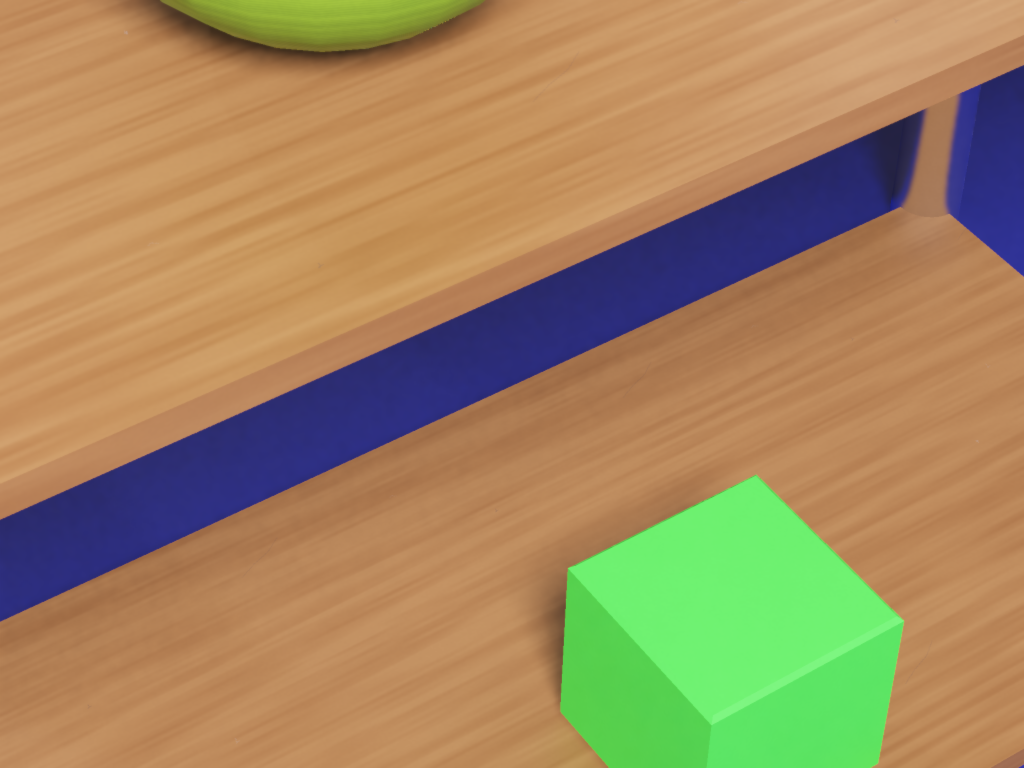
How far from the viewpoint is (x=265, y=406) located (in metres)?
0.684

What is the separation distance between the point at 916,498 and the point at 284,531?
14.8 centimetres

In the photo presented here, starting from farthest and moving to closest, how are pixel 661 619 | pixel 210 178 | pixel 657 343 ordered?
pixel 657 343, pixel 661 619, pixel 210 178

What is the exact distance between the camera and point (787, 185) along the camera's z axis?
748 millimetres

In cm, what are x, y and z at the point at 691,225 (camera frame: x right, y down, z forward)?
(4.7, -4.1, 73.5)

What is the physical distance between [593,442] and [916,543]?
80mm

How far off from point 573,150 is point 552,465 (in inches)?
9.83

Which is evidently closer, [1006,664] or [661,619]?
[661,619]

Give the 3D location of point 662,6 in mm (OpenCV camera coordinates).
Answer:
(24, -60, 445)

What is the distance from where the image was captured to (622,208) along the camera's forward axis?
0.410m

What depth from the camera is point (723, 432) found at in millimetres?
672

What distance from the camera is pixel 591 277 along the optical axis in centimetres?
72.0

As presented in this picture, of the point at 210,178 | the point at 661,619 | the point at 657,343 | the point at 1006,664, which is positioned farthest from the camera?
the point at 657,343

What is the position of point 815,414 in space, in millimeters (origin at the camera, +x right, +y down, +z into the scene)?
(73, 7, 677)

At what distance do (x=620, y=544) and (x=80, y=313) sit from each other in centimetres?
21.0

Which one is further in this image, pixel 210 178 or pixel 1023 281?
pixel 1023 281

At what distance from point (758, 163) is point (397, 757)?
220mm

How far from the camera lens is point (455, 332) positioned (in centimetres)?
70.4

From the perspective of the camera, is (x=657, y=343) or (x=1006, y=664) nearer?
(x=1006, y=664)

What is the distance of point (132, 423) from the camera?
14.83 inches

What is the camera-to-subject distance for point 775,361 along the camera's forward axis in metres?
0.690

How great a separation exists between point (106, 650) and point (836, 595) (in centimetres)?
16.4

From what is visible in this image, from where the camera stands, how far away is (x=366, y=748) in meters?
0.602
